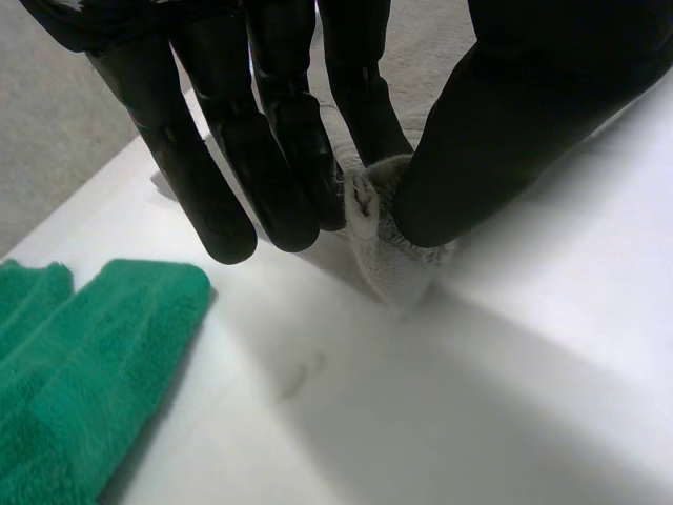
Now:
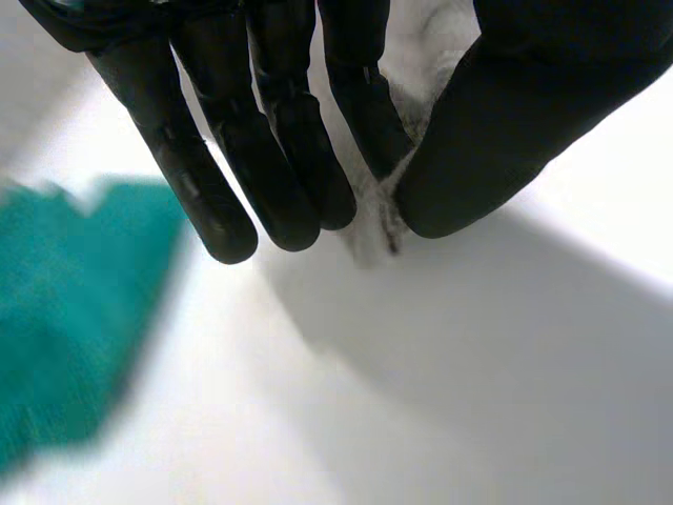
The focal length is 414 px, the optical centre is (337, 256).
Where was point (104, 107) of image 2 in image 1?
[121, 193]
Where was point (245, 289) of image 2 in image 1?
[268, 388]
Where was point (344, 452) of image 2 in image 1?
out of view
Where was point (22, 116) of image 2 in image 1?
[35, 197]
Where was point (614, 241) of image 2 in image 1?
out of view
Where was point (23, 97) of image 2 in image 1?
[40, 179]
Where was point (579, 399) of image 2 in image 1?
out of view
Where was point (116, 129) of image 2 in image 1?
[131, 213]
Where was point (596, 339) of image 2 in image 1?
out of view
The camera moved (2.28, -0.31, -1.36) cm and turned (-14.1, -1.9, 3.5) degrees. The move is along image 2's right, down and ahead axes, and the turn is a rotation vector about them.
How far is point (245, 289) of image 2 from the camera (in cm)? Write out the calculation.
In image 1: (268, 388)
Lens distortion: small
Without the rotation = (268, 388) rotated by (14.1, 1.9, -3.5) degrees = (290, 285)
Parallax in x = 290 - 245 = 45 px
Pixels from centre = 290 - 337 = -47 px
Depth = (focal length * move right - pixels from centre * move ahead) / parallax = (414 * 2.28 - (-47) * (-1.36)) / 45 = (943.92 - 63.92) / 45 = 880 / 45 = 19.6 cm
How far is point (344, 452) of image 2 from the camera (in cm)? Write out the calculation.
In image 1: out of view, so can't triangulate
Estimated depth ~ 13.9 cm
